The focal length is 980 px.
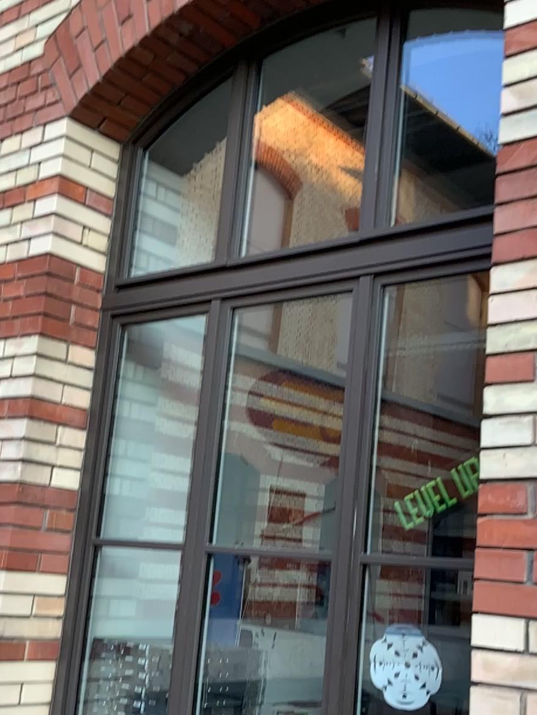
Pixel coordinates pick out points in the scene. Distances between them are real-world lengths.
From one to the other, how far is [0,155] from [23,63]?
1.21ft

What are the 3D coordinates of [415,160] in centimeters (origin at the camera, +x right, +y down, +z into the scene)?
(71, -96, 477)

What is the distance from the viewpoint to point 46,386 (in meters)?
3.35

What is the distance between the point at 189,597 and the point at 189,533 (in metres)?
0.19

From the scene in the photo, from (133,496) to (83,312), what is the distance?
71 centimetres

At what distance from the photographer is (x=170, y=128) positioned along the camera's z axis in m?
3.63

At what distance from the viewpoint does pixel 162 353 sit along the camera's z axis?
365 cm

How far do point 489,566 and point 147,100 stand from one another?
2189 millimetres

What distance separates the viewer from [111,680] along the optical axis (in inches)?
133

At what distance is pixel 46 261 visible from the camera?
3.46 m

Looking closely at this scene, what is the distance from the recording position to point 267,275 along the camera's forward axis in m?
2.98

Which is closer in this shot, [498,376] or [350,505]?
[498,376]

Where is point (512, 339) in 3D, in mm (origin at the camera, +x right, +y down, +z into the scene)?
(533, -38, 2121)

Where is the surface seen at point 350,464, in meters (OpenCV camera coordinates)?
(0.22, 0.28, 2.57)

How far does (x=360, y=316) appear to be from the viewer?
2.65 m

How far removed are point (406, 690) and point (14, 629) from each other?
1.37m

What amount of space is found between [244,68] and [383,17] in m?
0.62

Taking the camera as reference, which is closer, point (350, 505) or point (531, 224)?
point (531, 224)

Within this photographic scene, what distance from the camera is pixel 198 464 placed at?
3.01m

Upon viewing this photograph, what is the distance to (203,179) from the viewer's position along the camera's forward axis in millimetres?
3918
